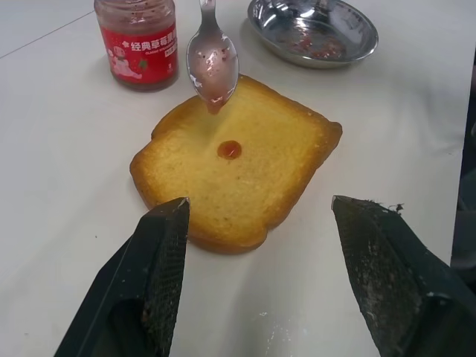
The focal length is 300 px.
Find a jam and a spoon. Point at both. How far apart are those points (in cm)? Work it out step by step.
Jam: at (137, 41), depth ≈ 20.7 cm
Spoon: at (212, 63), depth ≈ 15.7 cm
Difference across the image ≈ 6.8 cm
Depth difference = 20.7 - 15.7 = 5.0 cm
Total distance = √(difference across the image² + depth difference²) = √(6.8² + 5.0²) = 8.4 cm
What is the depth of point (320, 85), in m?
0.279
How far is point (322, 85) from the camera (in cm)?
27.9
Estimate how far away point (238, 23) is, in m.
0.328
